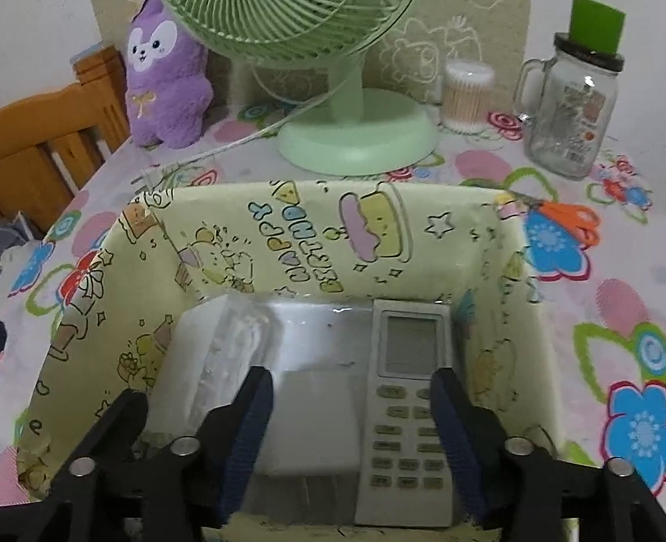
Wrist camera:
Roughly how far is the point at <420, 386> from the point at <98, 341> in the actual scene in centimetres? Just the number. 15.9
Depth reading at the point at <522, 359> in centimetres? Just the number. 11.2
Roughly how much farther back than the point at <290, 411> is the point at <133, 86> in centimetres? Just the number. 17.4
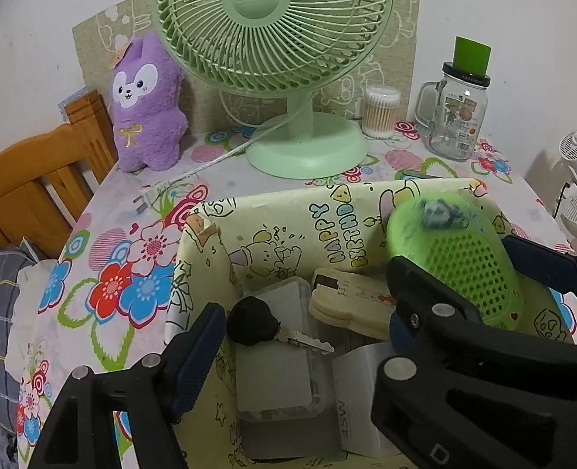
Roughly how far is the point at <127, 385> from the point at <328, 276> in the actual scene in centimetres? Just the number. 13.8
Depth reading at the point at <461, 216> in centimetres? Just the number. 12.8
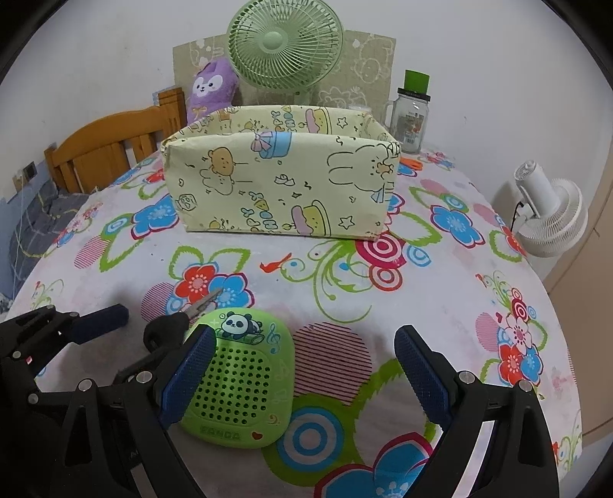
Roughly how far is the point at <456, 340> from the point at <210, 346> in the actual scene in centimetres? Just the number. 16.7
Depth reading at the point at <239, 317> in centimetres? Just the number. 14.8
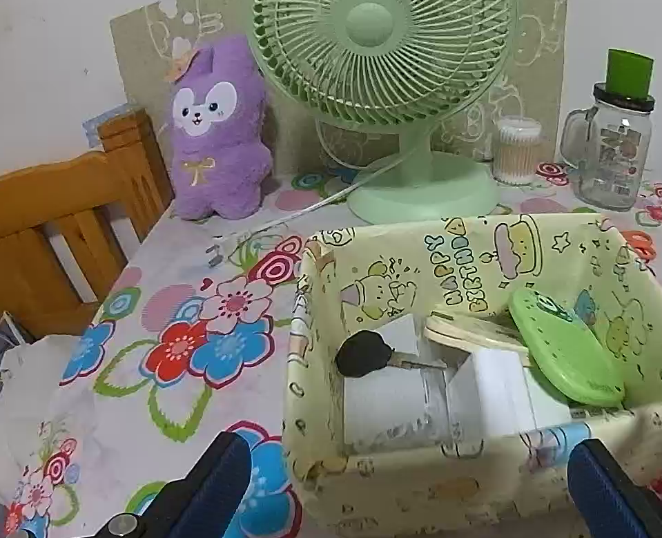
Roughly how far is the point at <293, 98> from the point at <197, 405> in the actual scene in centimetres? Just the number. 26.7
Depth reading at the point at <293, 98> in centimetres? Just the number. 36.1
